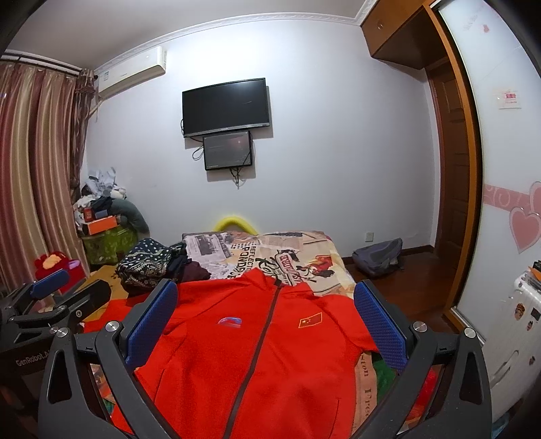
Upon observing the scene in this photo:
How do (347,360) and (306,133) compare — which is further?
(306,133)

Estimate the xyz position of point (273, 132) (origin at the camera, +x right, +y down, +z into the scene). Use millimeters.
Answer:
(76, -738, 1567)

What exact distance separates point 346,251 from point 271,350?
1.63 metres

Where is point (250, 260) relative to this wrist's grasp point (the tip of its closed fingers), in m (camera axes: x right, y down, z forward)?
(-0.058, 0.123, 0.757)

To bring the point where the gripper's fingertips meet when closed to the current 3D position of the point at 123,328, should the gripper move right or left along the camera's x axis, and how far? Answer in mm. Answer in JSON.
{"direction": "left", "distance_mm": 60}

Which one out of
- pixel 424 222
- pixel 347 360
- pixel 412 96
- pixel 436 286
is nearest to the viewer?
pixel 347 360

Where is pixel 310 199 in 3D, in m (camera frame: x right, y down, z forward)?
(0.389, -0.201, 1.706)

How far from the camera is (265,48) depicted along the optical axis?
135.1 centimetres

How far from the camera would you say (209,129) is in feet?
4.93

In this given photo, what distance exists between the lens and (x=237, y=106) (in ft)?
4.77

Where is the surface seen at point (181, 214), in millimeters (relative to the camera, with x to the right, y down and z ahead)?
(-741, -82, 1765)

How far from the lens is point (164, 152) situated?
162.1cm

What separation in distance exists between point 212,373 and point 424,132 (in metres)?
2.39

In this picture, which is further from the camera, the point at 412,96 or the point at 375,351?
the point at 412,96

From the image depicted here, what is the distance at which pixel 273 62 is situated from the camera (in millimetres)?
1395

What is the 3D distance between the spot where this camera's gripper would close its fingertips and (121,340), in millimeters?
91

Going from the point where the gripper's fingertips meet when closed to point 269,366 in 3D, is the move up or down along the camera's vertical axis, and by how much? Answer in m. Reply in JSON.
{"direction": "down", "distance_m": 0.228}

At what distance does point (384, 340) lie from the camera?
0.07 metres

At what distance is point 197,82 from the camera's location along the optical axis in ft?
4.76

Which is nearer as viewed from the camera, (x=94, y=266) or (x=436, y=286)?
(x=436, y=286)

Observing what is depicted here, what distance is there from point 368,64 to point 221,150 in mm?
1610

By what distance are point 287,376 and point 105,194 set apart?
1.95m

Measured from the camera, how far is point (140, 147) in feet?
5.27

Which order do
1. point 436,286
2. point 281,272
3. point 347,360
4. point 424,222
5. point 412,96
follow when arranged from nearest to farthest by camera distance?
point 347,360 → point 281,272 → point 436,286 → point 412,96 → point 424,222

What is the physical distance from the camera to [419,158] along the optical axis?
1.55 m

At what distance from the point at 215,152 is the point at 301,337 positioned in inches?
58.48

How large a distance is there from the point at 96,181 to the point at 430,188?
11.115ft
